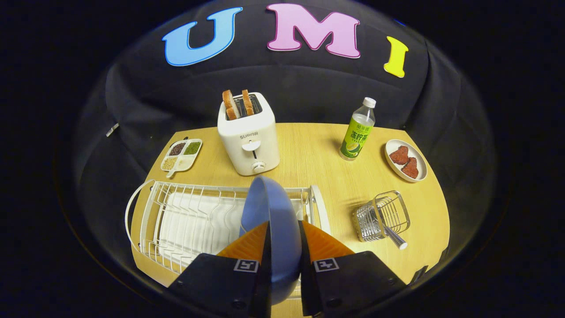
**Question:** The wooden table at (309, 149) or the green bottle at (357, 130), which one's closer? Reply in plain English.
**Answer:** Of the green bottle at (357, 130) and the wooden table at (309, 149), the one in front from the camera's view is the green bottle.

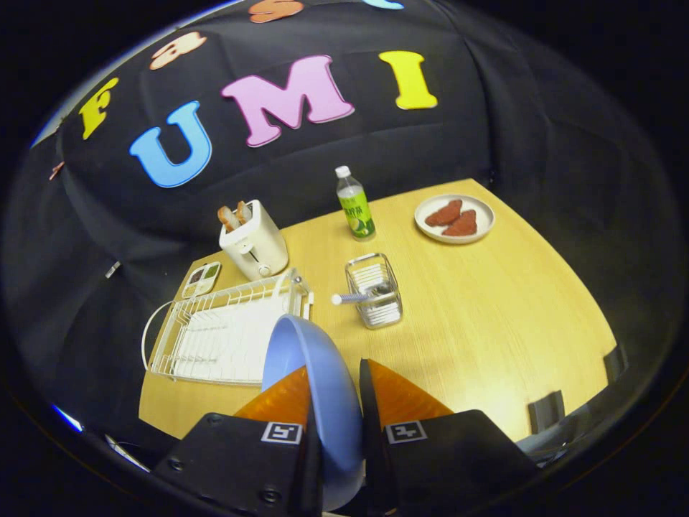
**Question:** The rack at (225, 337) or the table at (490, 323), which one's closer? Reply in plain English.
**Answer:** Of the table at (490, 323) and the rack at (225, 337), the one in front from the camera's view is the table.

